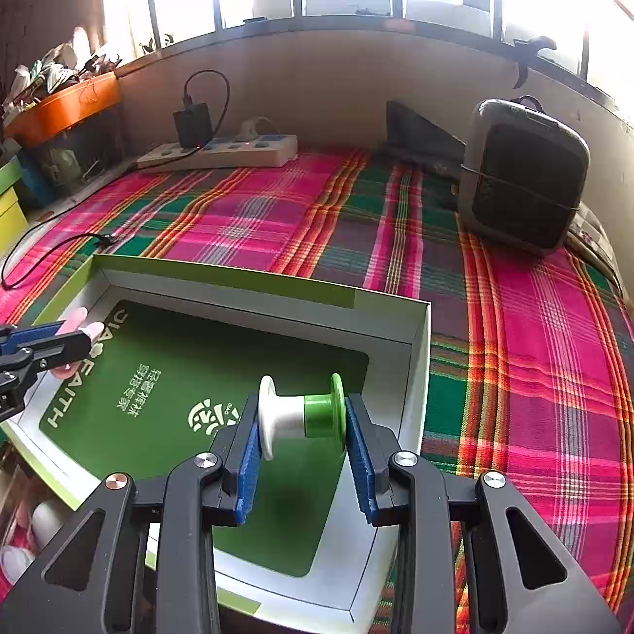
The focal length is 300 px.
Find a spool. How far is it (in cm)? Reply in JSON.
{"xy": [321, 414], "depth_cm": 10.5}
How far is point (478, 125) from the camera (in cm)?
17.3
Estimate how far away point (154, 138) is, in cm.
45.6
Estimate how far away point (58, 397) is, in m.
0.149
